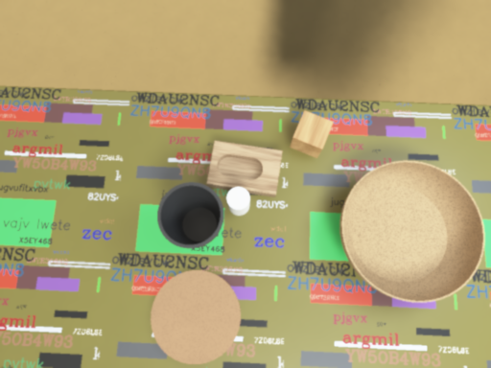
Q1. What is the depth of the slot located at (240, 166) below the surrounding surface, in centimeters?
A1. 1 cm.

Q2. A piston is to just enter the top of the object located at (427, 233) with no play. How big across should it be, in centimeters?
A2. 13 cm.

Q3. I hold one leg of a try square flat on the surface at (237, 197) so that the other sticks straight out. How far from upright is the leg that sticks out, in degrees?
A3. 0°.

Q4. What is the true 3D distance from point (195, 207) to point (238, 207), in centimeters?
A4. 6 cm.

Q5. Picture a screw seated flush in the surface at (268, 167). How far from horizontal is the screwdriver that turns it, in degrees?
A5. 90°.

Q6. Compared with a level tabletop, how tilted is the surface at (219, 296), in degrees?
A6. 0°.

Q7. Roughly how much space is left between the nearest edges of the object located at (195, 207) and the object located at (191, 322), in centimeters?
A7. 3 cm.

